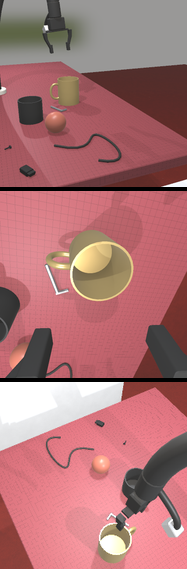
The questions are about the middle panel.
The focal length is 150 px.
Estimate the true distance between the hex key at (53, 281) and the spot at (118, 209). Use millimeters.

184 mm

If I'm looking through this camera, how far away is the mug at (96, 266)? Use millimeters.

307 mm

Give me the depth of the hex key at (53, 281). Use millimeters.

305 mm

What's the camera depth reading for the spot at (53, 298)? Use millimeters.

331 mm

